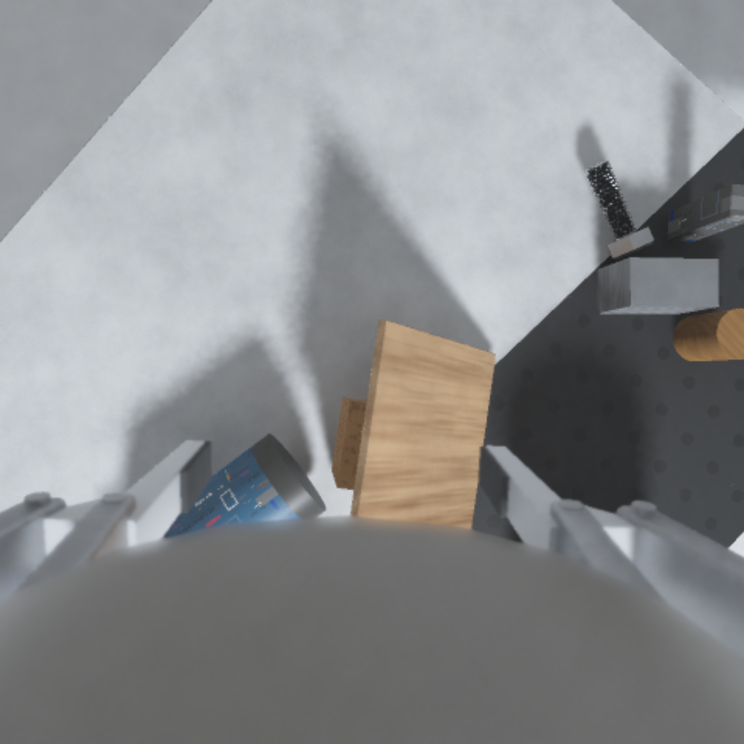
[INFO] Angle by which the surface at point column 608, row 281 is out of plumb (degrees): 0
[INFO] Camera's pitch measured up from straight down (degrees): 7
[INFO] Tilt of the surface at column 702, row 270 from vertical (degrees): 90
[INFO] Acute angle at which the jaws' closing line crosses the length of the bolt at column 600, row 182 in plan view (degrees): 64
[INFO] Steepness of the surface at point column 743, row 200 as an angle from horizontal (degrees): 0
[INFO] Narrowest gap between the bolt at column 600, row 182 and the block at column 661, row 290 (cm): 0.5
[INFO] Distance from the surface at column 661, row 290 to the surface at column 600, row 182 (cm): 9.7
